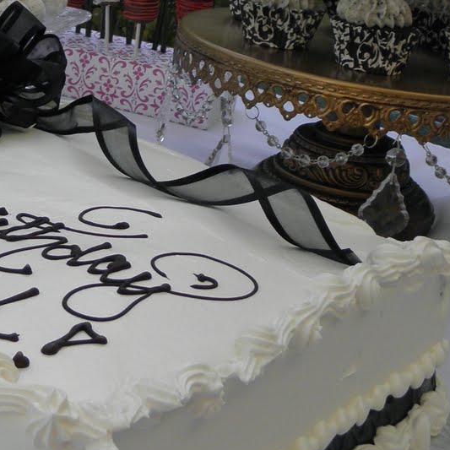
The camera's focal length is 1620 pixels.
How far from the camera would you say the gold scrolled cake stand tier at (358, 108) is, in inches? -> approximately 42.2in
Next: depth of pixel (342, 432) minus depth of pixel (2, 430). (in inches) -> approximately 5.0in
Are the camera and the black ribbon streamer at (4, 105) separated by more than 95in? -> no
How much distance separates the camera from the pink damask patterned box at (131, 78), in inches? -> approximately 54.9in
Work out how far pixel (290, 409) is from the camera's viewpoint. (in inches) -> approximately 32.4in
What's the 3D distance the gold scrolled cake stand tier at (358, 108) to the black ribbon streamer at (4, 105), in inches? -> approximately 9.4in
